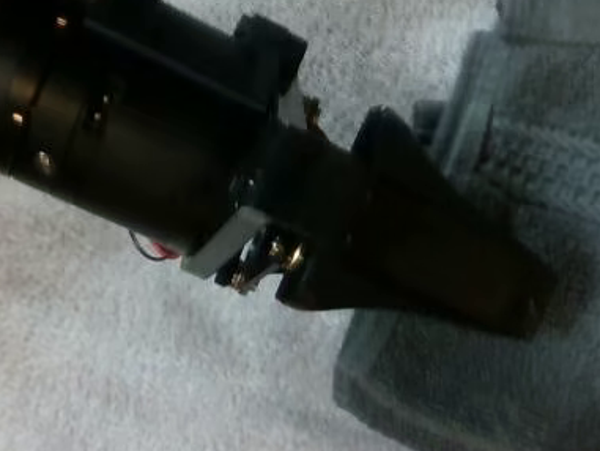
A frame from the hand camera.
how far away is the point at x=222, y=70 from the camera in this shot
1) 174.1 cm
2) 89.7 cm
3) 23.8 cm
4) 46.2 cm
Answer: 3
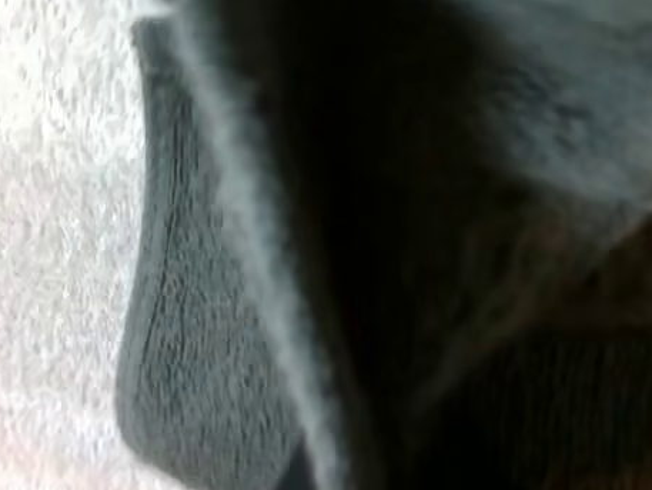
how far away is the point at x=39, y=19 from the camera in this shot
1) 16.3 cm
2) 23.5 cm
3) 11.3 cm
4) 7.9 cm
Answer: 2
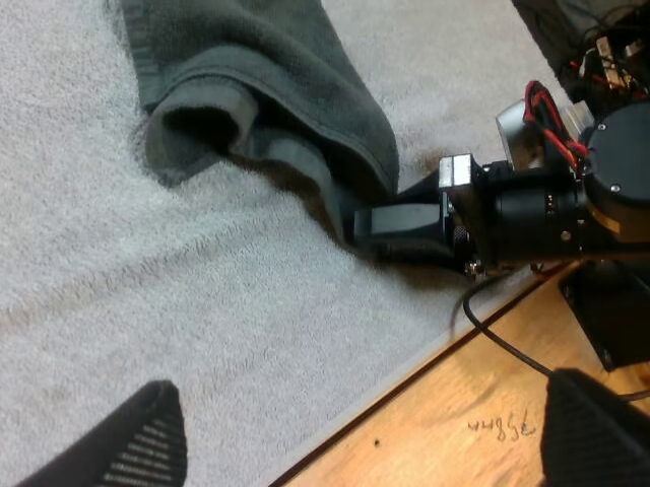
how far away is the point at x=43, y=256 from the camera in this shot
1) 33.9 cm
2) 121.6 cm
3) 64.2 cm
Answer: 1
